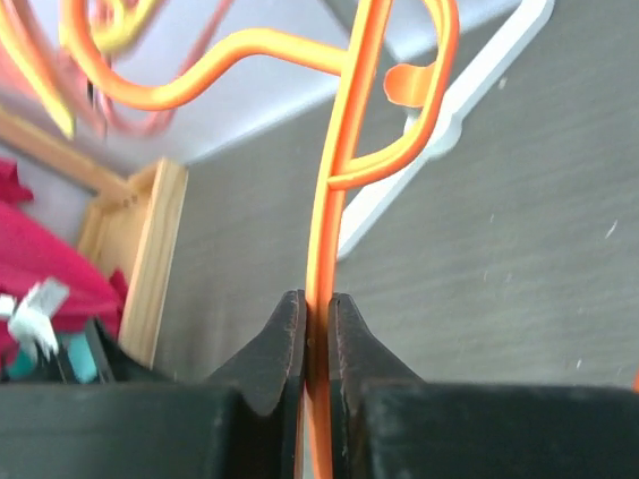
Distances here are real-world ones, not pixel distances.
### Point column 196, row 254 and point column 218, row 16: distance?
around 12.9 inches

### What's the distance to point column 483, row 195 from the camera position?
around 18.7 inches

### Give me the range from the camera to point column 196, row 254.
around 28.6 inches

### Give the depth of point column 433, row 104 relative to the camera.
around 4.7 inches

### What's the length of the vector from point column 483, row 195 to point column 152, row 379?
around 14.4 inches

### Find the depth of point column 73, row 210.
around 35.9 inches

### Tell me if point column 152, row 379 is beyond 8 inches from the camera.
yes

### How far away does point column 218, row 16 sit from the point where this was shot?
around 24.5 inches

